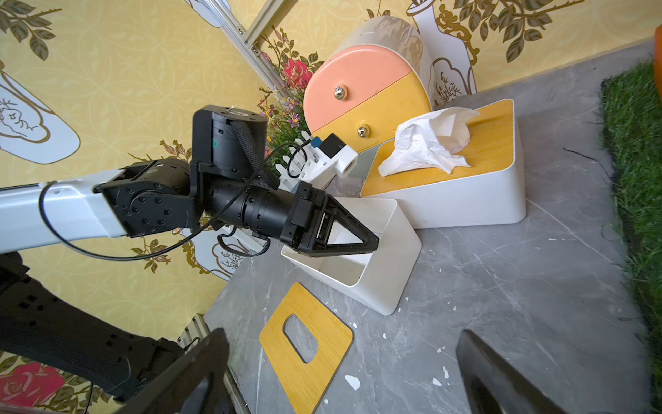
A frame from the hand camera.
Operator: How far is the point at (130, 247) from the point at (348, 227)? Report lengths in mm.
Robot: 670
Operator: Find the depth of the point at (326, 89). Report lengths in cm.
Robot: 38.3
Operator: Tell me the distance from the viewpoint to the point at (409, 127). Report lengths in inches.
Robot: 10.5
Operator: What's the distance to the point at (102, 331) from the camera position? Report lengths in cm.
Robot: 36.2
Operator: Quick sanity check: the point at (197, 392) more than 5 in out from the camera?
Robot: Nope
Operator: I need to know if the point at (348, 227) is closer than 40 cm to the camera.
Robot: Yep
